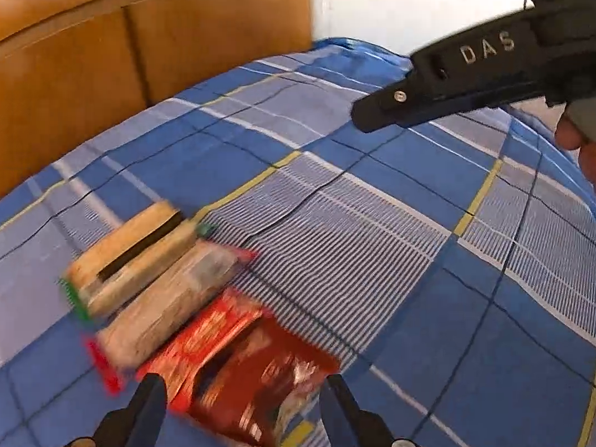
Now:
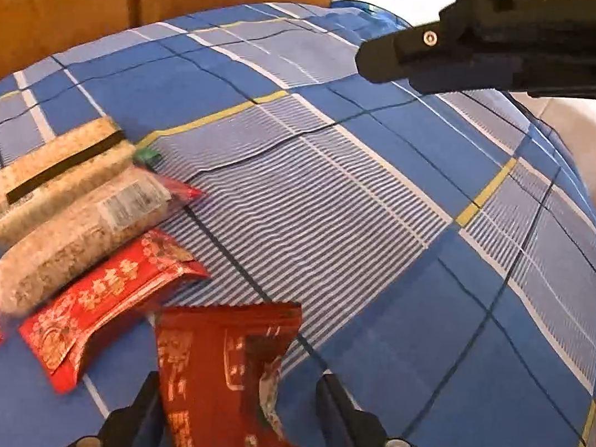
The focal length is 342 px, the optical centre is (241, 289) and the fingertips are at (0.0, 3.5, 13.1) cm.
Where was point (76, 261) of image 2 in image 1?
[175, 318]
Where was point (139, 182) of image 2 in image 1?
[211, 252]
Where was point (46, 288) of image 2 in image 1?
[154, 342]
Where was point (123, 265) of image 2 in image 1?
[214, 316]
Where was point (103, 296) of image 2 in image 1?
[203, 341]
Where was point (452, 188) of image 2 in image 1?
[447, 204]
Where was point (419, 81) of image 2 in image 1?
[403, 122]
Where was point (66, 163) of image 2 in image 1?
[142, 244]
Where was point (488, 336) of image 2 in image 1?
[493, 318]
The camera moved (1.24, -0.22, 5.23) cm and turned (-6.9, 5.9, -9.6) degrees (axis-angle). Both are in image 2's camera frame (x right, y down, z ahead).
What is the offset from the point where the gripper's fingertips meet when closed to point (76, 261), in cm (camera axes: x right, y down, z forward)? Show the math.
Match in image 1: (175, 318)
Lens distortion: too large to triangulate
Depth by eye ≈ 12.6 cm
Right of the camera ≈ -6.6 cm
Down from the camera ≈ -1.1 cm
From the fingertips = (right, down, depth) − fingertips = (-6.6, -1.1, 12.6) − (0.0, 3.5, 13.1) = (-6.6, -4.6, -0.5) cm
Between the fingers? no
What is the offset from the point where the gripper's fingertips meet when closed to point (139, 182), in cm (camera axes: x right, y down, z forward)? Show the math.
Match in image 1: (211, 252)
Lens distortion: too large to triangulate
Depth by eye ≈ 14.0 cm
Right of the camera ≈ -4.5 cm
Down from the camera ≈ -4.7 cm
From the fingertips = (right, down, depth) − fingertips = (-4.5, -4.7, 14.0) − (0.0, 3.5, 13.1) = (-4.5, -8.2, 0.9) cm
Between the fingers? no
